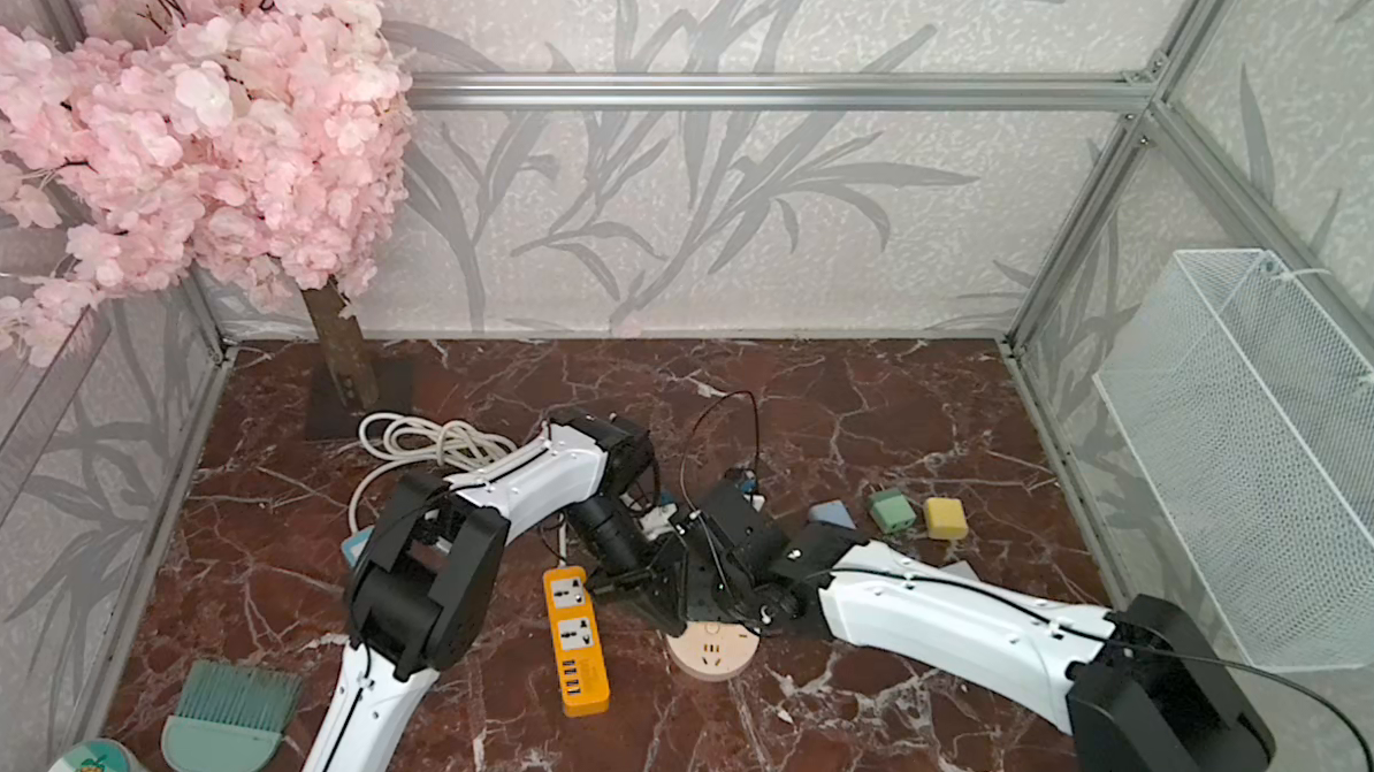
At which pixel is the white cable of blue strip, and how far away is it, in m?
(399, 440), 1.098 m
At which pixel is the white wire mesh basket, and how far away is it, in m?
(1319, 511), 0.631 m
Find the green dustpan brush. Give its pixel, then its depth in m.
(229, 721), 0.875 m
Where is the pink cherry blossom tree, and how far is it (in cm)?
(226, 108), 59.0 cm
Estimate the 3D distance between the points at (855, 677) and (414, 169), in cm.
79.0
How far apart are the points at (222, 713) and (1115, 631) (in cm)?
80.4
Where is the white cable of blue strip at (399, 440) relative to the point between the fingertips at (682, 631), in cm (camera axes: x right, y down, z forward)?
-34.4, -19.7, 19.5
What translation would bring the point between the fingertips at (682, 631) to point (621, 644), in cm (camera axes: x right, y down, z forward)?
-6.3, 2.3, 3.1
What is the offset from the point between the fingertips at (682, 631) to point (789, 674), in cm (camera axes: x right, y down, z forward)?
11.7, 5.0, 1.2
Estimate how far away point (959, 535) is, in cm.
101.6
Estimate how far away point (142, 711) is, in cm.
88.9
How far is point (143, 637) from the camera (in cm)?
94.1
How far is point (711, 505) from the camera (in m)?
0.690
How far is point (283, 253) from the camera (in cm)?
86.5
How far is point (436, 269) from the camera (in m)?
1.183
